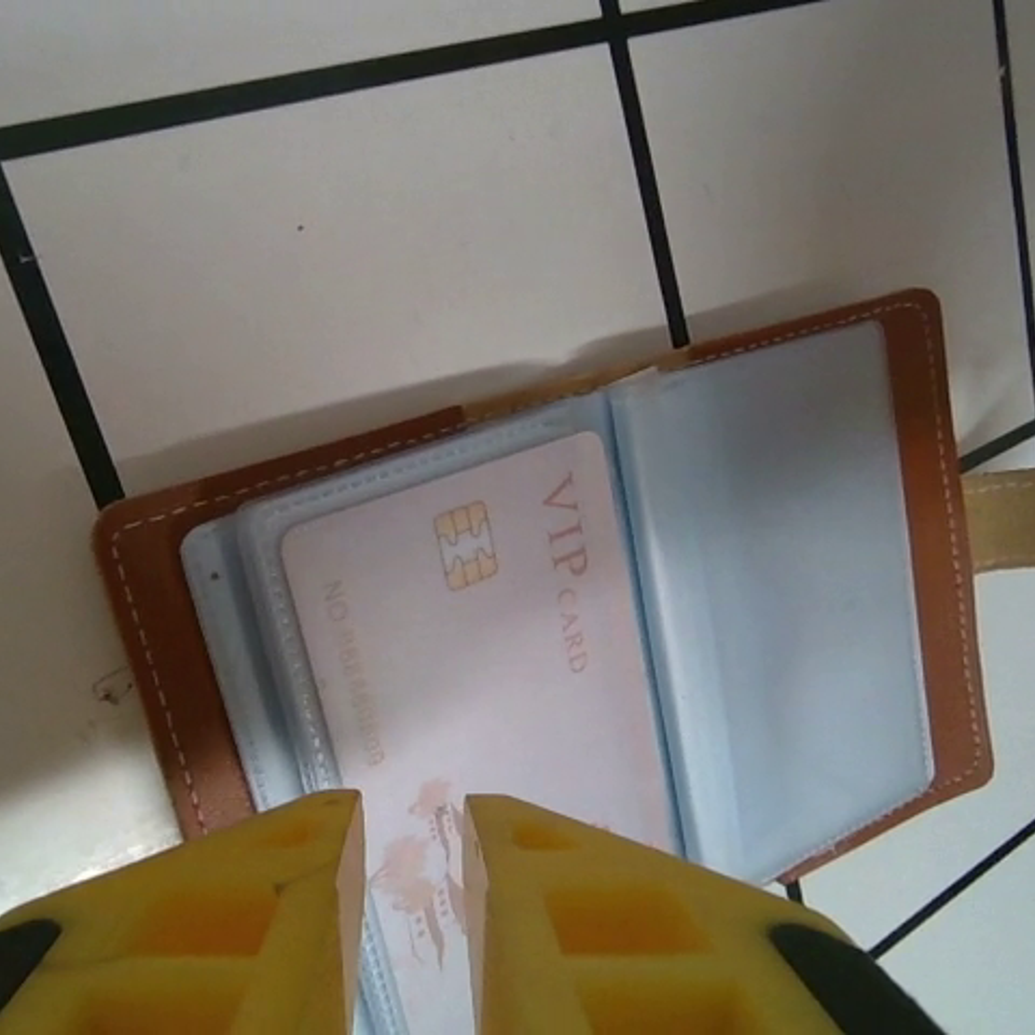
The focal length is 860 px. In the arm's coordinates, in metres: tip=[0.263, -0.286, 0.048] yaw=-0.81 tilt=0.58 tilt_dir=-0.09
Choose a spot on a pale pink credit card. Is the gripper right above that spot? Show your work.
Pale pink credit card: at (471, 626)
Where the gripper would land: (331, 758)
Gap right in the picture ≈ 0.022 m
Gap up in the picture ≈ 0.015 m
Picture right, in the arm's axes = (cos(yaw), sin(yaw)) = (cos(-0.81), sin(-0.81)) = (0.689, -0.724)
Picture up, in the arm's axes = (-sin(yaw), cos(yaw)) = (0.724, 0.689)
Move = gap right * picture right + gap up * picture up = 0.022 * (0.689, -0.724) + 0.015 * (0.724, 0.689) = (0.026, -0.006) m
New position = tip + move = (0.263, -0.286) + (0.026, -0.006) = (0.289, -0.292) m
Length of the move = sqrt(0.026^2 + (-0.006)^2) = 0.027 m
Lined up (within 0.02 m)? 0.027 >= 0.02, so no
